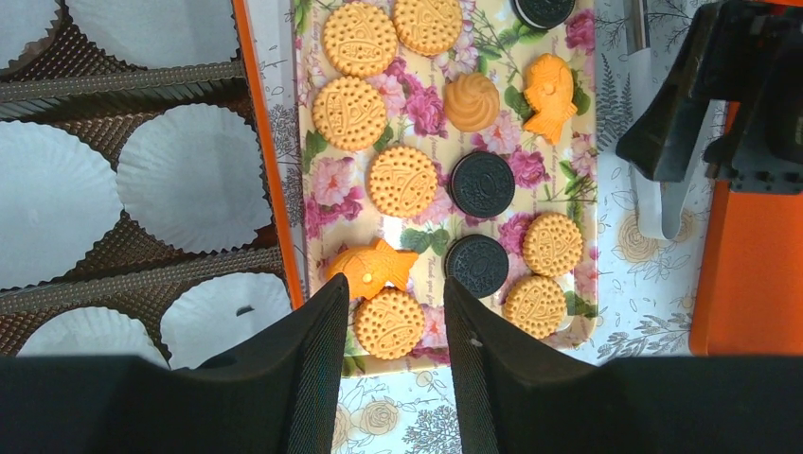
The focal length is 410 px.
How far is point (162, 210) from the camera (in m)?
0.242
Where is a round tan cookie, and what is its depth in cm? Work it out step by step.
Position in the image: (388, 321)
Edges: (365, 348), (414, 299)
Size in the image = √((414 - 365)² + (348 - 299)²) = 69 px
Real size ≈ 4.7 cm
Depth = focal length · real size / size in the image = 410 · 4.7 / 69 = 27.9 cm
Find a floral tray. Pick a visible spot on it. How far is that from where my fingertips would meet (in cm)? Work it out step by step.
Where the fingertips would meet: pixel (397, 282), depth ≈ 14.9 cm
Floral tray: pixel (500, 46), depth ≈ 29.5 cm
Forward = object depth - fingertip depth = 29.5 - 14.9 = 14.6 cm
Right of the fingertips ≈ 7.3 cm
Down from the fingertips ≈ -15.3 cm
Straight-line distance = √(forward² + right² + down²) = √(14.6² + 7.3² + (-15.3)²) = 22.4 cm
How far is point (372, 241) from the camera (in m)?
0.282
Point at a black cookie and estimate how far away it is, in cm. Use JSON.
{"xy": [475, 260], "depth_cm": 28.5}
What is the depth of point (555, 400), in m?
0.046
